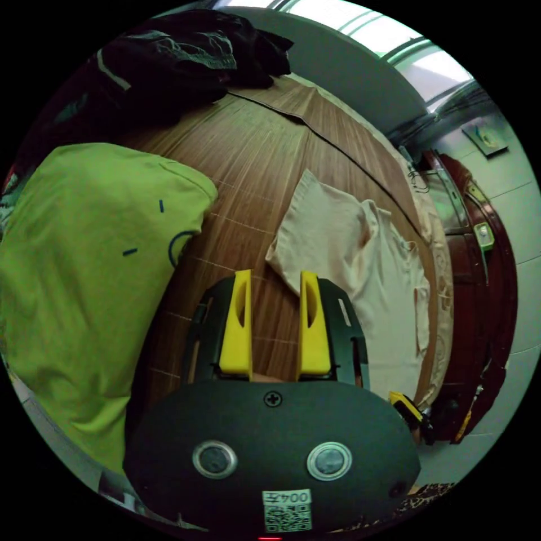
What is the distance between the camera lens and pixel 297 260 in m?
0.411

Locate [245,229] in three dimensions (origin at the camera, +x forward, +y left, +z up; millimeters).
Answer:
(369, 62, 111)

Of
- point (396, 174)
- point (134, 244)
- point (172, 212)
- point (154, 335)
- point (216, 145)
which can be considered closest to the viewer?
point (134, 244)

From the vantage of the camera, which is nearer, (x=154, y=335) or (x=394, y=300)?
(x=154, y=335)

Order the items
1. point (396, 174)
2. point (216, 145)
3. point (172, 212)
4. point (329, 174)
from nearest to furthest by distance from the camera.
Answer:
point (172, 212)
point (216, 145)
point (329, 174)
point (396, 174)

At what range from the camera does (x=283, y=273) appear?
0.368 metres

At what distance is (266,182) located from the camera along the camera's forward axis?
41.7cm

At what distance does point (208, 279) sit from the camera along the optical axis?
319 mm

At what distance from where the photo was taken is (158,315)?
0.868 ft

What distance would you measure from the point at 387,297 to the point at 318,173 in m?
0.584

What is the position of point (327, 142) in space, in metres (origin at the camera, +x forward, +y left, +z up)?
(0.616, -0.286, 0.683)

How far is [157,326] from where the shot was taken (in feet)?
0.854

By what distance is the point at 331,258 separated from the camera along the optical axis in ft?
1.473

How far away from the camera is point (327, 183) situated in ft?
1.749

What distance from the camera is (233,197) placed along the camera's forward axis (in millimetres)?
372

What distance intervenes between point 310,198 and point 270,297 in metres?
0.351

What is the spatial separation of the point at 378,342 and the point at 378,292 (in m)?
0.199

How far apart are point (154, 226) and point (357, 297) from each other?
1.794 feet

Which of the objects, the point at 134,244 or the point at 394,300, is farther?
the point at 394,300

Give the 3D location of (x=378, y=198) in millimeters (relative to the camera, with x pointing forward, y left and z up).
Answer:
(707, -597, 430)

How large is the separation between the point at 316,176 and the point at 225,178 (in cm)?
34.8

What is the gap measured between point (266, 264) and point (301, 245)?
0.403 feet

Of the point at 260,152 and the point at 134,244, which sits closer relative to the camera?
the point at 134,244
